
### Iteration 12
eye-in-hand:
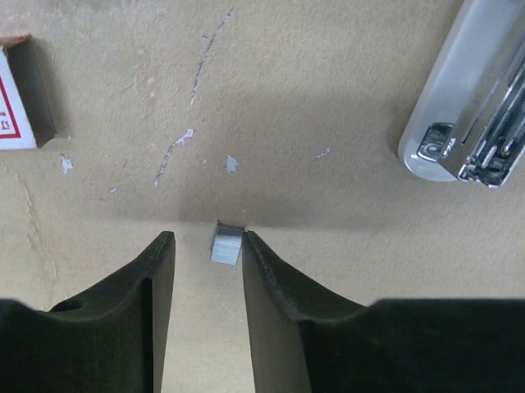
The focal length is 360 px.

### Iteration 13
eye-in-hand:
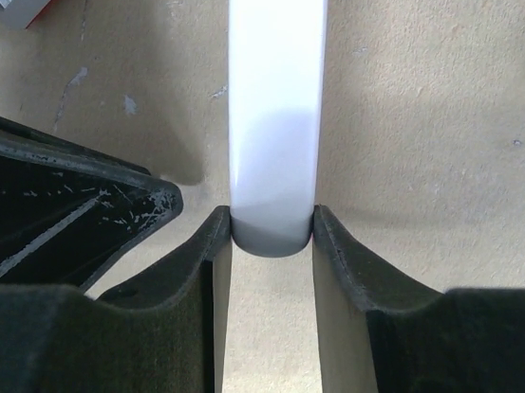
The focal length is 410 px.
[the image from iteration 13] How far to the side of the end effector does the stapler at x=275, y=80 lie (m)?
0.001 m right

